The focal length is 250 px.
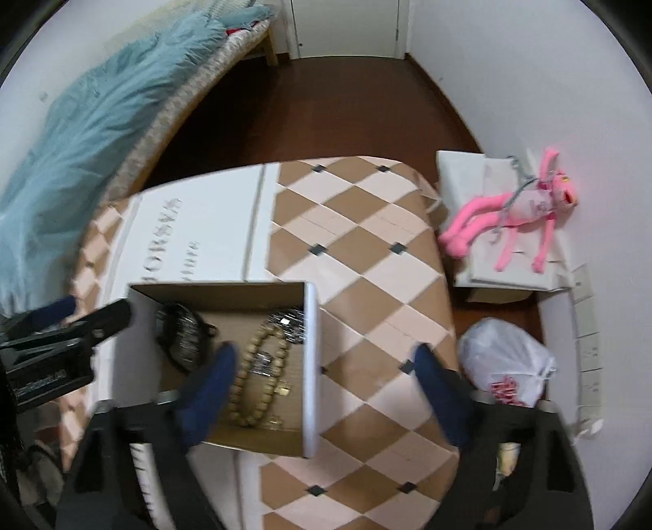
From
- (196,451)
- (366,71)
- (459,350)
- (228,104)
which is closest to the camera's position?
(196,451)

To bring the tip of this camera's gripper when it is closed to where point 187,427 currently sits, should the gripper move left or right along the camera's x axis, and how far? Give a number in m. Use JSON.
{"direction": "left", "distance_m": 0.046}

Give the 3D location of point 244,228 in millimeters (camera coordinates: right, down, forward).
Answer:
(-90, -56, 273)

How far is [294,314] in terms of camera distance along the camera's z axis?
0.710ft

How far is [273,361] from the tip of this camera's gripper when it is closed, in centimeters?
10.1

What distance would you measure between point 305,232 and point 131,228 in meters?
0.274

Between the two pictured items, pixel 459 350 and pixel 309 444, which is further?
pixel 459 350

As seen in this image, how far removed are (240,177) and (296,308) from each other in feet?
0.672

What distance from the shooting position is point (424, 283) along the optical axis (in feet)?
0.764

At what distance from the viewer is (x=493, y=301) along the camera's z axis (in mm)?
558

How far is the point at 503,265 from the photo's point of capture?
479mm

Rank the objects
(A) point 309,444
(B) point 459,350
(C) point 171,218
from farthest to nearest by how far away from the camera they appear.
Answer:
(B) point 459,350 > (C) point 171,218 > (A) point 309,444

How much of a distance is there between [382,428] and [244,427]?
0.398 ft

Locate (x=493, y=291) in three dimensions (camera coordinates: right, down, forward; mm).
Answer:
(412, 34, 510)

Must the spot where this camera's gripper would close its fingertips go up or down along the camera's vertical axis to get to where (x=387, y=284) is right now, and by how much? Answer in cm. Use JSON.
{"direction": "up", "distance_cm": 2.9}

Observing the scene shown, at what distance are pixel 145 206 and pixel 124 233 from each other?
0.054 meters

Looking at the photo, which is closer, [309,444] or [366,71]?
[309,444]

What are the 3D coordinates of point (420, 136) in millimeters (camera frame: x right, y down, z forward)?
(438, -639, 955)

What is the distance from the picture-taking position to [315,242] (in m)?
0.259

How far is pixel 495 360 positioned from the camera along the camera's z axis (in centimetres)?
47.2

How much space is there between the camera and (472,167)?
582 mm

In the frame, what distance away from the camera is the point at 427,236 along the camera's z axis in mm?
253

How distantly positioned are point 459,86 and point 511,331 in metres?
1.125

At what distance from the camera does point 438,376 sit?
0.084 meters

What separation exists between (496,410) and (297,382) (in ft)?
0.566

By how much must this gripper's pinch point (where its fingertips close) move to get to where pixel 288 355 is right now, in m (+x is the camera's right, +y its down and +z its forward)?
(-0.033, 0.033, 0.086)

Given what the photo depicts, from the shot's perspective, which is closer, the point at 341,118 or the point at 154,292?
the point at 154,292
